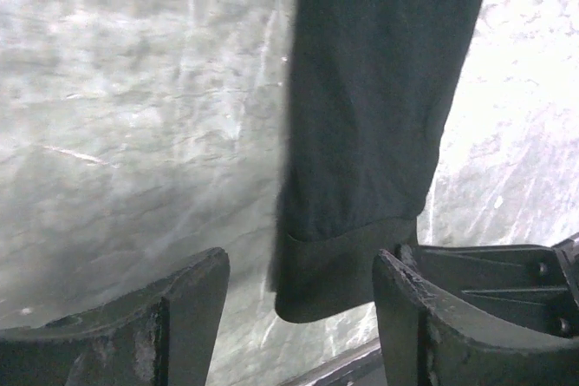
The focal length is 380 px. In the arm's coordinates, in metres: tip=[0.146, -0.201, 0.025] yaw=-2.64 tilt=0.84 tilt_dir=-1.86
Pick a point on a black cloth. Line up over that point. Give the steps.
Black cloth: pixel (380, 49)
Where the gripper would land: (268, 237)
Offset right in the picture ≈ 0.052 m
Offset up in the picture ≈ 0.078 m
Picture right, in the arm's axes = (cos(yaw), sin(yaw)) = (cos(-2.64), sin(-2.64)) = (-0.877, -0.481)
Picture up, in the arm's axes = (-sin(yaw), cos(yaw)) = (0.481, -0.877)
Move = offset right × picture right + offset up × picture up = 0.052 × (-0.877, -0.481) + 0.078 × (0.481, -0.877) = (-0.008, -0.093) m
Target = tip + move = (0.146, -0.201) + (-0.008, -0.093) = (0.138, -0.294) m
Distance to move = √((-0.008)² + (-0.093)²) = 0.093 m
Already lined up (within 0.02 m)? 0.093 ≥ 0.02, so no
